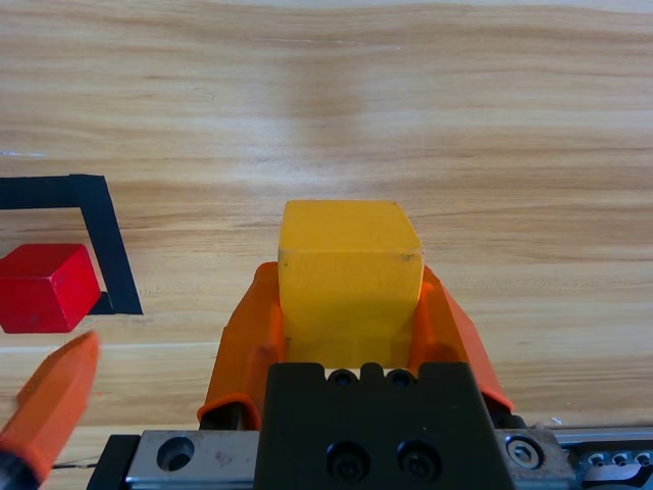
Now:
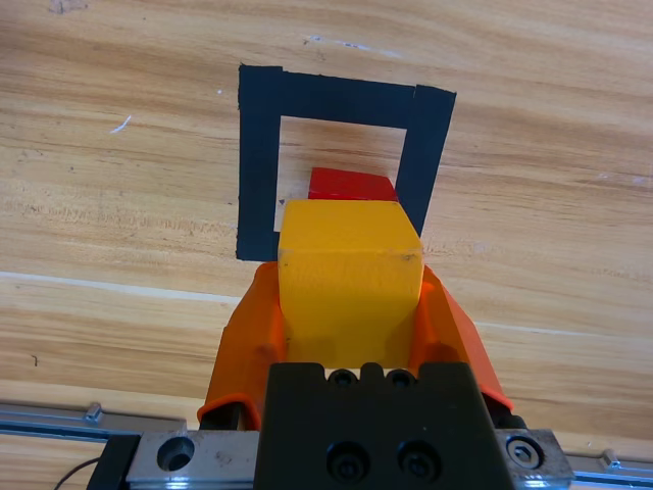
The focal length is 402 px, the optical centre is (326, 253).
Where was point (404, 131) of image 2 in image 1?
[78, 208]
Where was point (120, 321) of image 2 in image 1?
out of view
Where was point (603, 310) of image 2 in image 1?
hidden
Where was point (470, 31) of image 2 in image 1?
[91, 130]
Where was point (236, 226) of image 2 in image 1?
out of view
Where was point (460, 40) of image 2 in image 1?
[86, 137]
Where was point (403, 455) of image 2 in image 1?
on the gripper
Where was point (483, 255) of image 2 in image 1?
[193, 292]
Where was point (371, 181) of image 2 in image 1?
[62, 252]
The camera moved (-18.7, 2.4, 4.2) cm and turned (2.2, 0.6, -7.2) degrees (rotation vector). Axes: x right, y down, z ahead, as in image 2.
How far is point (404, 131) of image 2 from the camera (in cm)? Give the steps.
Match in image 1: (78, 208)
Lens distortion: small
Without the rotation = (78, 208) rotated by (-2.2, -0.6, 7.2) degrees = (80, 192)
Parallax in x = 80 - 404 = -324 px
Pixels from centre = 80 - 326 = -246 px
Depth = (focal length × move right - pixels from centre × move ahead) / parallax = (402 × (-18.7) - (-246) × 4.2) / (-324) = (-7517.4 - (-1033.2)) / (-324) = -6484.2 / (-324) = 20.0 cm
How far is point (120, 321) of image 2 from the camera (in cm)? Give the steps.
Match in image 1: out of view, so can't triangulate
Depth ≈ 25.4 cm
